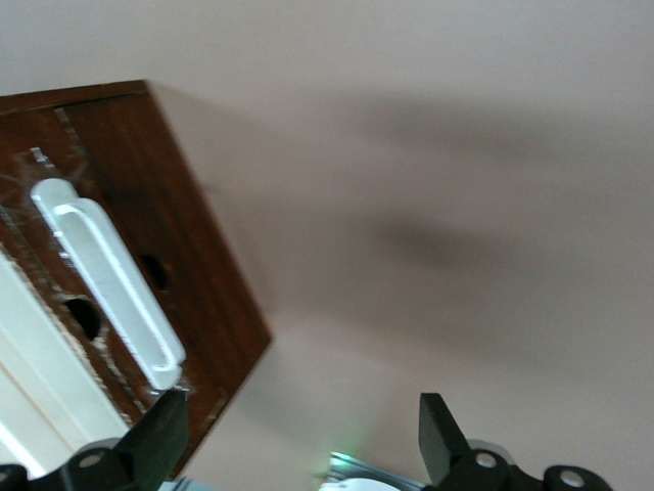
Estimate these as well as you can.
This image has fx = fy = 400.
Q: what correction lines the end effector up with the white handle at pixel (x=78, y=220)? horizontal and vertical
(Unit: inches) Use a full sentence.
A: Centering the claw on the white handle at pixel (x=78, y=220) means moving it 7.6 in to the left and 2.0 in up.
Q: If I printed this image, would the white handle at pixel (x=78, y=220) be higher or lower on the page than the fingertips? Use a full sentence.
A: In the image, the white handle at pixel (x=78, y=220) appears higher than the fingertips.
